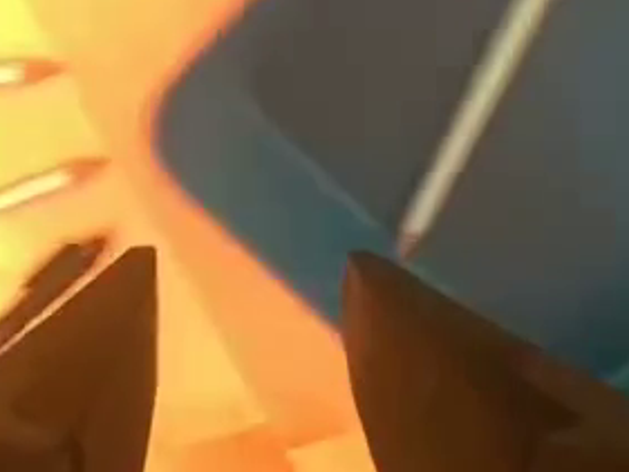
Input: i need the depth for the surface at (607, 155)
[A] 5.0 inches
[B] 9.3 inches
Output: [B] 9.3 inches
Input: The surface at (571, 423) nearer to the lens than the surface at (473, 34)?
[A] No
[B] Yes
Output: [B] Yes
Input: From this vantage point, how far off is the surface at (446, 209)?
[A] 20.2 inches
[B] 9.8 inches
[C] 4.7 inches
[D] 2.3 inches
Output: [B] 9.8 inches
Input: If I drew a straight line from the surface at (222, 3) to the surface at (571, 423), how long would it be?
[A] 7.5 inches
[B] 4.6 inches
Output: [A] 7.5 inches
